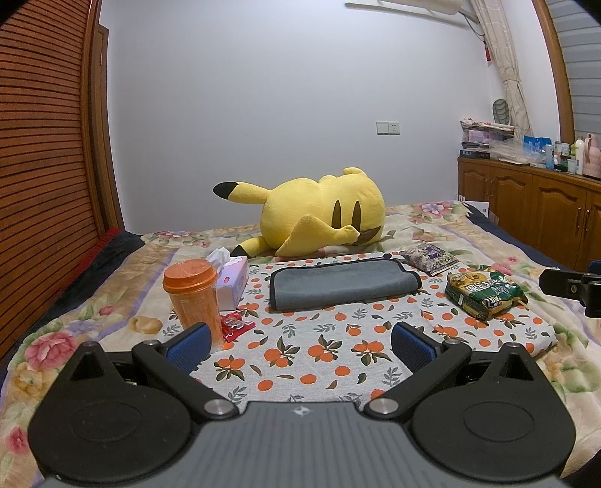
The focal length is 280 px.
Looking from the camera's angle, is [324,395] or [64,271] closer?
[324,395]

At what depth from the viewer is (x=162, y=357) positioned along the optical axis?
0.08 meters

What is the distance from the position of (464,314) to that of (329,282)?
28.3 centimetres

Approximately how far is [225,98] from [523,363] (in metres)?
1.97

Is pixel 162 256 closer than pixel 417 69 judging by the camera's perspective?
Yes

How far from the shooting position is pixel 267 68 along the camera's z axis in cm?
153.4

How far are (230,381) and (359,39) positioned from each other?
83.38 inches

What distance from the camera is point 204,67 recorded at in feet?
4.84

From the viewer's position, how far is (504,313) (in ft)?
1.38

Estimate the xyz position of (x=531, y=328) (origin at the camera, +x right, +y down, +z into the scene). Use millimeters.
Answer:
(403, 121, 358)

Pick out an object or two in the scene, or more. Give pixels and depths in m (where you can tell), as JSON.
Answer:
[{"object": "orange-print cloth", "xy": [322, 353], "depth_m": 0.398}, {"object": "orange cup", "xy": [193, 297], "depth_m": 0.360}, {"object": "yellow plush toy", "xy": [320, 213]}, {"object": "green snack pack", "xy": [486, 290], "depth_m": 0.435}, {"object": "purple packet", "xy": [428, 256], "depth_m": 0.632}, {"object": "red wrapper", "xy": [235, 327], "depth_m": 0.460}]

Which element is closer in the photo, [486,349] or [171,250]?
[486,349]

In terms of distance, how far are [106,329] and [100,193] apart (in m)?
0.61

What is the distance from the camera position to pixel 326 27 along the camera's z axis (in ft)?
4.72

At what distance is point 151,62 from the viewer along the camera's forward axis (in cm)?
139.4

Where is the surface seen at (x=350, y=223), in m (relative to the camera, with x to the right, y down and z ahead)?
(0.139, -0.107, 0.811)

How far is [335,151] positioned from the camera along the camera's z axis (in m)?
1.78

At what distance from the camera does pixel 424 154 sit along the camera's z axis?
71.73 inches
